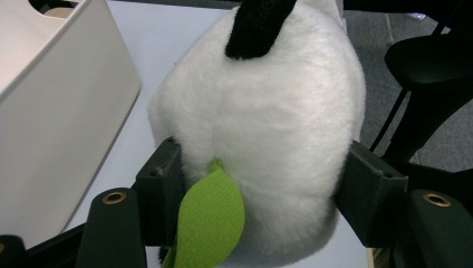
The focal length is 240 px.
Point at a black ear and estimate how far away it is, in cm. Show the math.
Location: (253, 25)
Endpoints: (236, 14), (276, 36)
Size in the image = √((276 - 236)² + (36 - 14)²) = 46 px
True size ≈ 1.5 cm
Depth = focal length × true size / size in the image = 240 × 1.5 / 46 = 7.8 cm
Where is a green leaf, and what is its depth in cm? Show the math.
Location: (209, 219)
Endpoints: (179, 211), (242, 230)
Size in the image = √((242 - 179)² + (230 - 211)²) = 66 px
True size ≈ 2.0 cm
Depth = focal length × true size / size in the image = 240 × 2.0 / 66 = 7.3 cm
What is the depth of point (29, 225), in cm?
20.7
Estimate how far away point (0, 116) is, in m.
0.163
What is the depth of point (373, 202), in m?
0.070
